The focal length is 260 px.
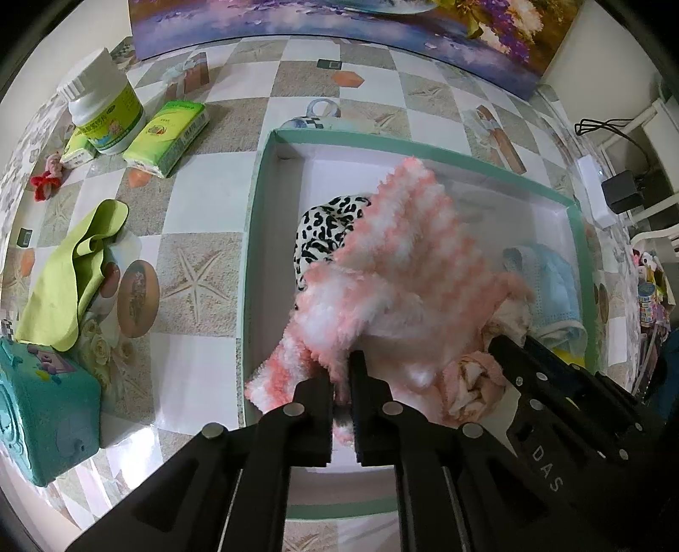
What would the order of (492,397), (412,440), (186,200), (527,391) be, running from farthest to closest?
(186,200) → (492,397) → (527,391) → (412,440)

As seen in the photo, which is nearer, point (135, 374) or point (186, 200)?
point (135, 374)

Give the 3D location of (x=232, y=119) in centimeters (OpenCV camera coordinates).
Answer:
(-8.8, -14.3, 16.8)

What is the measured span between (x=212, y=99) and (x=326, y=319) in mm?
229

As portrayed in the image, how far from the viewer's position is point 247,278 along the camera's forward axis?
0.124 m

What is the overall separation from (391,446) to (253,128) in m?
0.219

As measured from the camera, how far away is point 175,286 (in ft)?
0.474

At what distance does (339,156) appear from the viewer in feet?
0.538

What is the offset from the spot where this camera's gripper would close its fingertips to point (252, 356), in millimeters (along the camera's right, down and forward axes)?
(-46, 0, 1)

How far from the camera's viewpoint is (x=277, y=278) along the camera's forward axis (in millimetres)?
151

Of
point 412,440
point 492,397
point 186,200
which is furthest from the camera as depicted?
point 186,200

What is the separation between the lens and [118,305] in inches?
5.33

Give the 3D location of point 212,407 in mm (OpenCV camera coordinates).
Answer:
(-78, 71, 137)

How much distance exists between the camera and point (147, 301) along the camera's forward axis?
14.0 centimetres

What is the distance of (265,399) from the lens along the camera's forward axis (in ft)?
0.341

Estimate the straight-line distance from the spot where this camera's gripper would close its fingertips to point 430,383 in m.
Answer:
0.054

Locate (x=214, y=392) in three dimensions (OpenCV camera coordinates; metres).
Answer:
(-0.076, 0.062, 0.138)

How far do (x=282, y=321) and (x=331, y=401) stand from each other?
73mm

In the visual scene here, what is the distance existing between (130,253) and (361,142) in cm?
18.0

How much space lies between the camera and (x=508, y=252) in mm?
178

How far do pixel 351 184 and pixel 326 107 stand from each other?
85 mm

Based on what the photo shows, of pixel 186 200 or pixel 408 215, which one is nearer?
pixel 408 215

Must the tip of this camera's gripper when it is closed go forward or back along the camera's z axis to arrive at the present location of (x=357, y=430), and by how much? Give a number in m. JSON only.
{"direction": "back", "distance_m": 0.059}

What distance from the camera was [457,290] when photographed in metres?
0.152

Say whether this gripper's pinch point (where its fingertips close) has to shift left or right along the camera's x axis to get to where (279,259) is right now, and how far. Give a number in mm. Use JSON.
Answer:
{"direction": "left", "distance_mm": 35}

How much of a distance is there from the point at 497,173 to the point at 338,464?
244 mm
